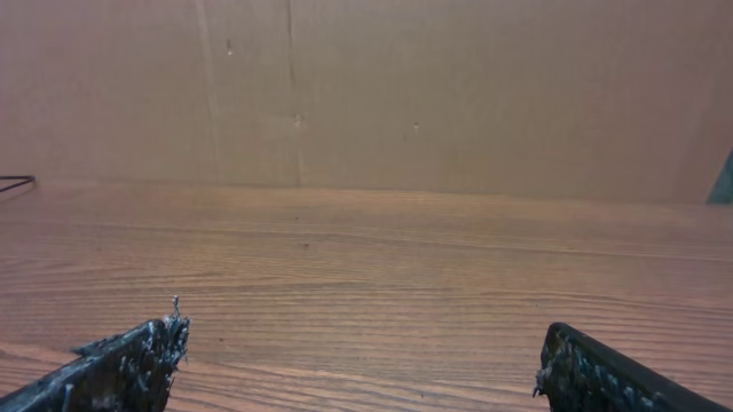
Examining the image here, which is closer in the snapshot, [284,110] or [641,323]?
[641,323]

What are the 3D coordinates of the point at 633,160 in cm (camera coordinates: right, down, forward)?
(41.9, -6.7, 57.1)

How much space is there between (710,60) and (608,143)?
15.6 cm

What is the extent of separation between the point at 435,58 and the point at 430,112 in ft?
0.257

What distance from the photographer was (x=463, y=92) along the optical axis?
558 millimetres

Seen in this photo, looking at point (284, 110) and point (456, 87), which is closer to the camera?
point (456, 87)

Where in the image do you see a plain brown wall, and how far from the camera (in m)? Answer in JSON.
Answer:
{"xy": [459, 93], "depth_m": 0.560}

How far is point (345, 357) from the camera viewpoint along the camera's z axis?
315 mm

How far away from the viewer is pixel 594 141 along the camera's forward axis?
1.855 feet

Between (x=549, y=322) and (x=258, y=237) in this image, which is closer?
(x=549, y=322)

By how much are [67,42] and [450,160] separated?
64.7 cm

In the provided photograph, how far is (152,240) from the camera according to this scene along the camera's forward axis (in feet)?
1.605

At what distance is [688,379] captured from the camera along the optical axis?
29.2cm

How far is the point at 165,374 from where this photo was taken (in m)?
0.089

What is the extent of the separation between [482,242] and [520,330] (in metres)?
0.156

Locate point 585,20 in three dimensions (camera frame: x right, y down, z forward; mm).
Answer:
(304, -252, 503)

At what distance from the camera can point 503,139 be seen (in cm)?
57.9

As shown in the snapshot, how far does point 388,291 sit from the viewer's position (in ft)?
1.292
